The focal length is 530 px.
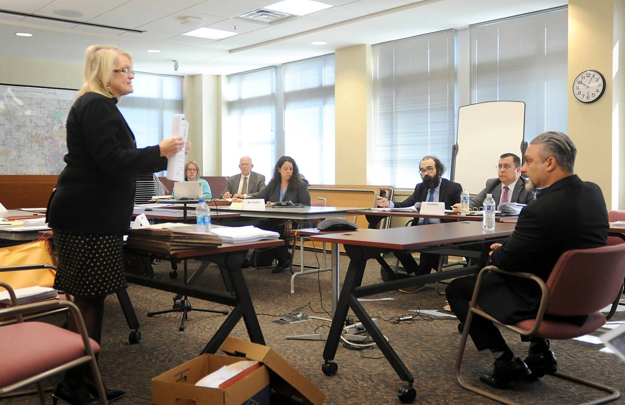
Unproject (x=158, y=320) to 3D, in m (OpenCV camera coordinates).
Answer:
(-1.07, 0.82, 3.72)

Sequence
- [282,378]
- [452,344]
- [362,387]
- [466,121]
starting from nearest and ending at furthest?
[282,378]
[362,387]
[452,344]
[466,121]

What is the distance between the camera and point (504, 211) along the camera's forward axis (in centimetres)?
424

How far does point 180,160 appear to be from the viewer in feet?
6.95

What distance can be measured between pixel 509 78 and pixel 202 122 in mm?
5703

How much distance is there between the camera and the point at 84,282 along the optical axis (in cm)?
206

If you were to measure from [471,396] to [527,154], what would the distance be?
1130 millimetres

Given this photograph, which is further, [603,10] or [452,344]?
[603,10]

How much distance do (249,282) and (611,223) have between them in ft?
10.2

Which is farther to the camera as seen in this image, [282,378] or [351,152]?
[351,152]

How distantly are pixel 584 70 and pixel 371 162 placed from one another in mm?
3176

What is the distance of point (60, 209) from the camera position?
2039mm

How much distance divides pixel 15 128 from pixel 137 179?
341 cm

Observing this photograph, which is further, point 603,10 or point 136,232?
point 603,10

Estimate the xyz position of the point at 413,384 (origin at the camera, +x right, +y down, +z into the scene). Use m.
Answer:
(0.48, 0.86, 2.51)

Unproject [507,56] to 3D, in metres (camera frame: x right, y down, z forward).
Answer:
(2.31, -1.74, 6.34)

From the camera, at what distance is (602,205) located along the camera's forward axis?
89.4 inches

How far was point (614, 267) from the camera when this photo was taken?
2084 millimetres

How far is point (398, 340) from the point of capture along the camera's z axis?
10.6 feet

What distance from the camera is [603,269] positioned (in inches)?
80.3

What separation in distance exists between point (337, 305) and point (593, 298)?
1094mm

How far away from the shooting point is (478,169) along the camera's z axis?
5.84 metres

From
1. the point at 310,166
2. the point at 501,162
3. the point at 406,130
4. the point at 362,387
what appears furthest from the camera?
the point at 310,166
